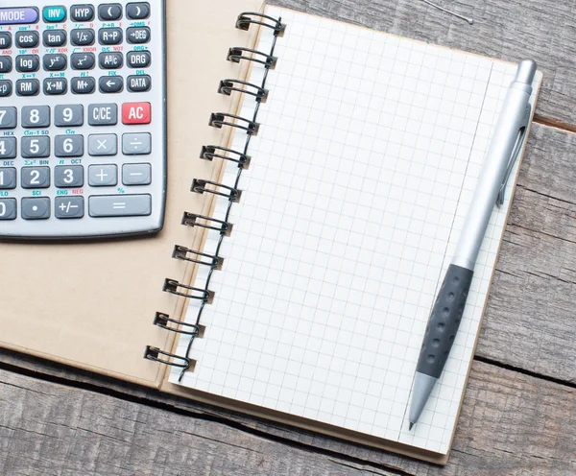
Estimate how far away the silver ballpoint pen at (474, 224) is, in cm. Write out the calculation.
Edge pixels: (535, 61), (409, 427)
True span across the view ≈ 14.5 cm
Span in pixels = √((535 - 409)² + (427 - 61)²) = 387 px
Focal length ≈ 1640 px
Depth = focal length × true span / span in pixels = 1640 × 14.5 / 387 = 61.4 cm
